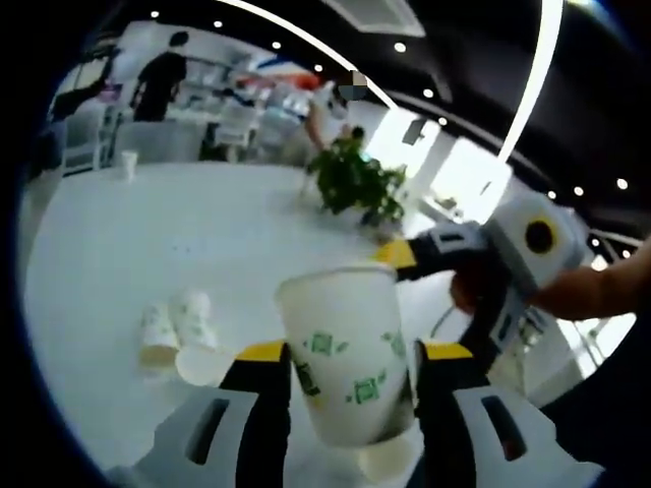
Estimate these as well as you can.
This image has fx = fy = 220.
Give the depth of the spot at pixel <261, 191> relative to the camera. [millimeters] Answer in a sentence.
Answer: I'd say 767 mm.
Work out how far the white paper cup at <346, 366> is from the camera's viewpoint. [millimeters] Tell me briefly.
Answer: Depth: 83 mm.
depth of the spot at pixel <328, 243>
[millimeters] Tell me briefly.
Answer: 667 mm or so.
What is the depth value of the spot at pixel <286, 239> in millimeters? Tell me briefly.
Answer: Estimated at 583 mm.
Find the depth of the spot at pixel <419, 137>. [millimeters] Answer in a sentence.
Answer: That's 1792 mm.
Check whether the distance from the camera to the spot at pixel <230, 277> is below 200 mm. (yes/no)
Answer: No
